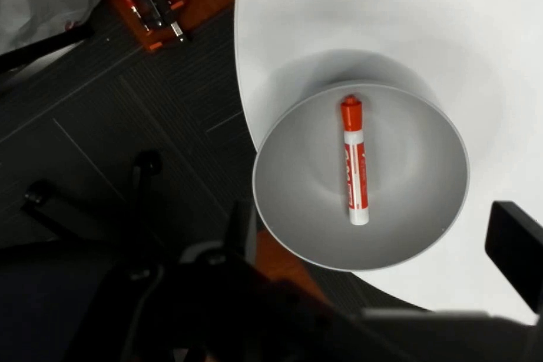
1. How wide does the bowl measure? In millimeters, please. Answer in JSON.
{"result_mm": 173}
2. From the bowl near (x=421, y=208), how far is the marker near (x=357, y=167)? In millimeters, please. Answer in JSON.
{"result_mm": 72}
